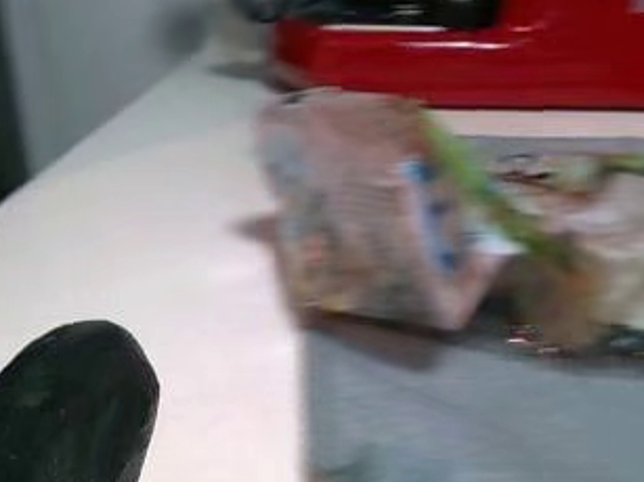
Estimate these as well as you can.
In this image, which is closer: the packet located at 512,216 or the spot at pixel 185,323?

The packet located at 512,216.

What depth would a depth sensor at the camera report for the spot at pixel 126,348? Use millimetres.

Approx. 96 millimeters.

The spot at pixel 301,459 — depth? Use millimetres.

Approx. 170 millimeters.

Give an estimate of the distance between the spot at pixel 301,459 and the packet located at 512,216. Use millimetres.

Approx. 67 millimeters.

